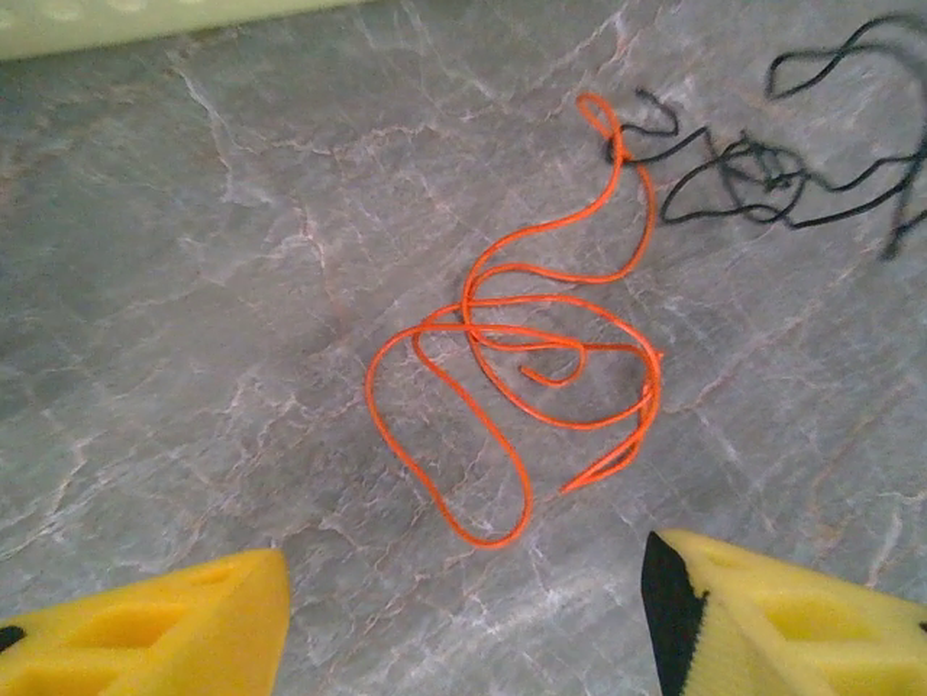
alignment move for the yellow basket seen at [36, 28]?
106 mm left, 82 mm up
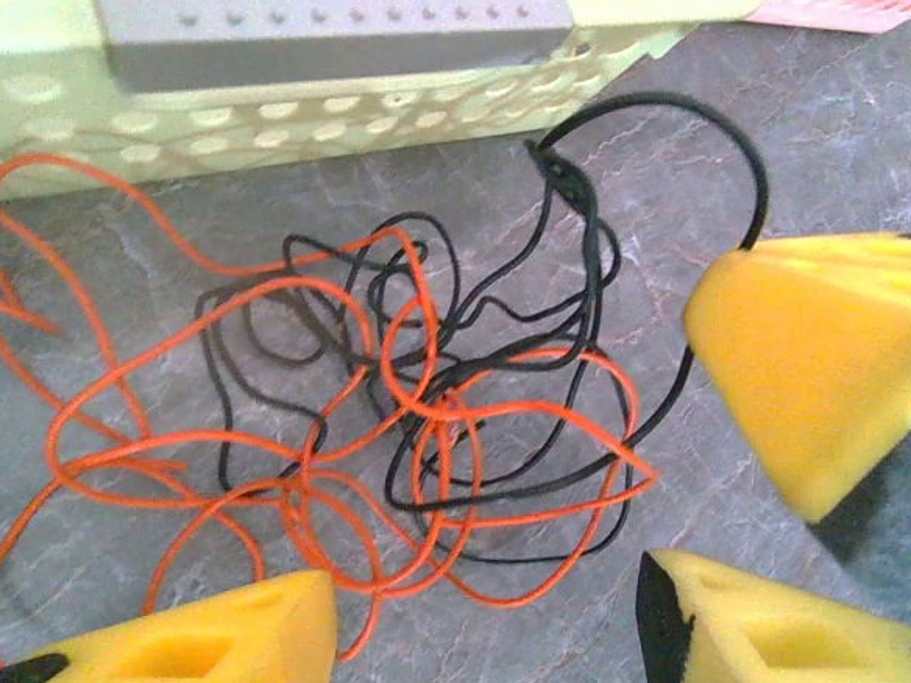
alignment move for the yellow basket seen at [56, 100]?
76 mm left, 66 mm up
